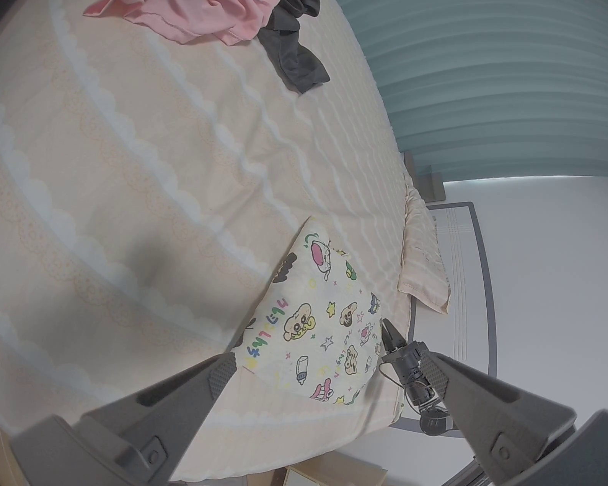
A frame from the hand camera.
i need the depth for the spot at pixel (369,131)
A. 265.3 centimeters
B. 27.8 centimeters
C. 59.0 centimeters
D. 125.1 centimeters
C. 59.0 centimeters
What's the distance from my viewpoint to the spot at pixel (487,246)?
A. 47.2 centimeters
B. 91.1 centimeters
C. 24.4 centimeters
B. 91.1 centimeters
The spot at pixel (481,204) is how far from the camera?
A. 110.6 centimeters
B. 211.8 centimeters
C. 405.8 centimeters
A. 110.6 centimeters
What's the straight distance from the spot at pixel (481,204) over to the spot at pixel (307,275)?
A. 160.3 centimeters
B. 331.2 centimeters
A. 160.3 centimeters
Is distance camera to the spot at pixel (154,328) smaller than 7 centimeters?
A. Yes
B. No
B. No
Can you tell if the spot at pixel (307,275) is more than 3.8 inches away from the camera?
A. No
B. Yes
B. Yes
